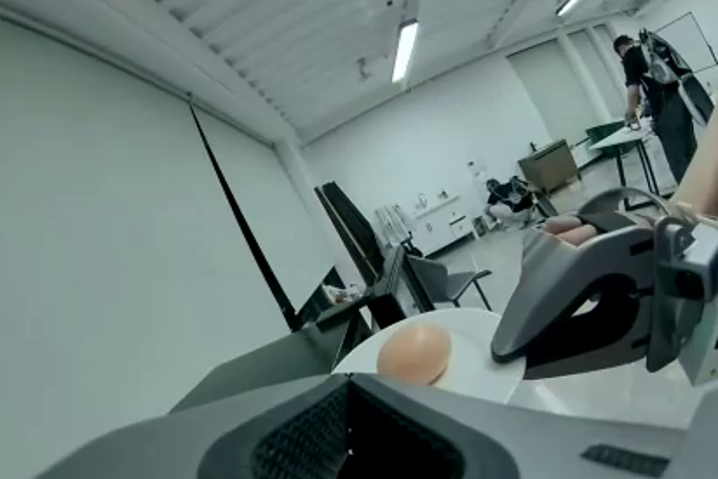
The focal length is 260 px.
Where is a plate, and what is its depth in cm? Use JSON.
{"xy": [473, 373], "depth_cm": 14.6}
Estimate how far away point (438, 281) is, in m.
1.707
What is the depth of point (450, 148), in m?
4.310
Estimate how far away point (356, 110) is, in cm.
422.5
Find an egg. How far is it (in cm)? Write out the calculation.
Location: (417, 354)
Opposite edges: (387, 343), (447, 363)
Size in pixels = sqrt((447 - 387)^2 + (363 - 343)^2) = 63 px
True size: about 4.1 cm
Depth = focal length * true size / size in pixels = 260 * 4.1 / 63 = 16.9 cm
